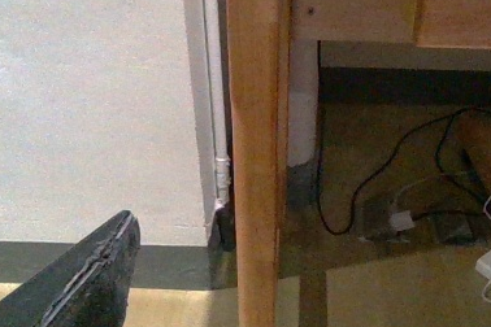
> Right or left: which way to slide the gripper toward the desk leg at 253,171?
Left.
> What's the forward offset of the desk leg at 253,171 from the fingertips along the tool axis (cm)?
~29.5 centimeters.
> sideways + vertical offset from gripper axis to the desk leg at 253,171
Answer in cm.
Left: 4.7 centimeters; down: 19.3 centimeters.
